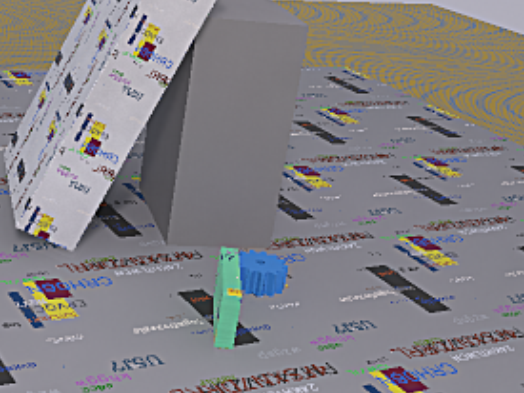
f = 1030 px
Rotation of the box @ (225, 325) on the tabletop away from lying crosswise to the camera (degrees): 87
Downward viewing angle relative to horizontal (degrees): 21
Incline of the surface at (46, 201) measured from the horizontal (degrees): 90
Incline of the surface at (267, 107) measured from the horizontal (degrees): 90
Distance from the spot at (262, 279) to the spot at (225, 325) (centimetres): 7.9
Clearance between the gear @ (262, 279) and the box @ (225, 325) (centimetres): 1.5
